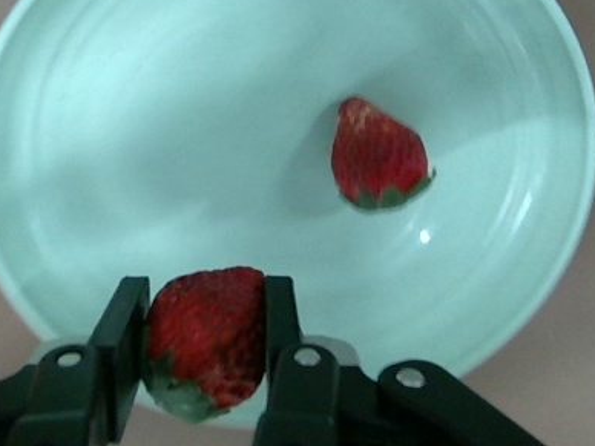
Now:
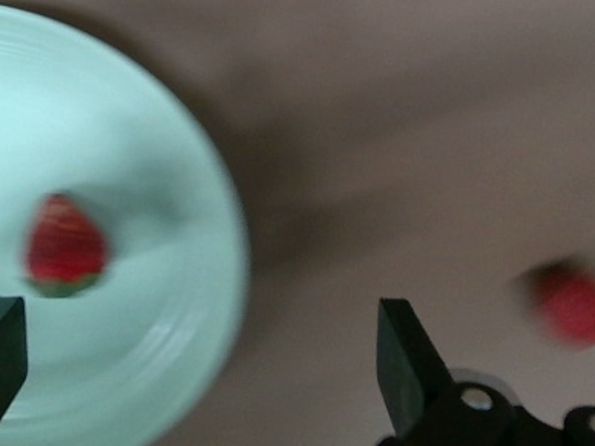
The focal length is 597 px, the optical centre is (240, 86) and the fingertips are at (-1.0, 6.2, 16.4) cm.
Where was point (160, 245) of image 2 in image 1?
[481, 133]
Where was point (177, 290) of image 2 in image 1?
[507, 179]
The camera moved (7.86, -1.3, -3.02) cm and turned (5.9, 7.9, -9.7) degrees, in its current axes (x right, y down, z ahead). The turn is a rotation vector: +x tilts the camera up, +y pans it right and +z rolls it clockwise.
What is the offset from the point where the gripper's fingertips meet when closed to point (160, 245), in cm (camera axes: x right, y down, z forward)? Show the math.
In image 1: (481, 133)
Lens distortion: small
Corrected for the turn = (481, 133) rotated by (-5.9, -7.9, 9.7) degrees = (377, 224)
Shift in x = 377 − 160 = 217 px
Pixels from centre = 377 − 240 = 137 px
Depth = (focal length × move right − pixels from centre × move ahead) ÷ shift = (597 × 7.86 − 137 × (-3.02)) ÷ 217 = (4692.42 − (-413.74)) ÷ 217 = 5106.16 ÷ 217 = 23.5 cm
Right of the camera = (x − centre x) × depth ÷ focal length = (160 − 240) × 23.5 ÷ 597 = -3.1 cm
Down from the camera = (y − centre y) × depth ÷ focal length = (245 − 86) × 23.5 ÷ 597 = 6.3 cm
Offset = (right, down, depth) − fingertips = (-3.1, 6.3, 23.5) − (-1.0, 6.2, 16.4) = (-2.1, 0.1, 7.1) cm
Between the fingers? no
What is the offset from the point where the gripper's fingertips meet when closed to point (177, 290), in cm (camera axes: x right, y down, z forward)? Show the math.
In image 1: (507, 179)
Lens distortion: small
Corrected for the turn = (507, 179) rotated by (-5.9, -7.9, 9.7) degrees = (395, 273)
Shift in x = 395 − 177 = 218 px
Pixels from centre = 395 − 240 = 155 px
Depth = (focal length × move right − pixels from centre × move ahead) ÷ shift = (597 × 7.86 − 155 × (-3.02)) ÷ 218 = (4692.42 − (-468.1)) ÷ 218 = 5160.52 ÷ 218 = 23.7 cm
Right of the camera = (x − centre x) × depth ÷ focal length = (177 − 240) × 23.7 ÷ 597 = -2.5 cm
Down from the camera = (y − centre y) × depth ÷ focal length = (290 − 86) × 23.7 ÷ 597 = 8.1 cm
Offset = (right, down, depth) − fingertips = (-2.5, 8.1, 23.7) − (-1.0, 6.2, 16.4) = (-1.5, 1.9, 7.3) cm
Between the fingers? no
